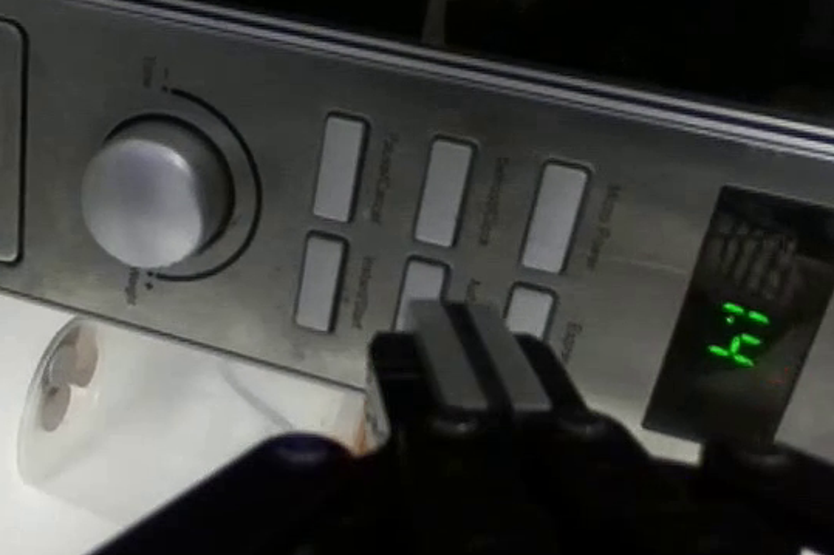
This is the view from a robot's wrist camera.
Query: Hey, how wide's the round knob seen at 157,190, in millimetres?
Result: about 33 mm
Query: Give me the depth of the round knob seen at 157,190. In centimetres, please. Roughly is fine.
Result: about 24 cm
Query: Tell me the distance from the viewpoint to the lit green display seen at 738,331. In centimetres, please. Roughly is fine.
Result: about 21 cm
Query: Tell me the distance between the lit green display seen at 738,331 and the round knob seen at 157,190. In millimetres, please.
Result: about 118 mm
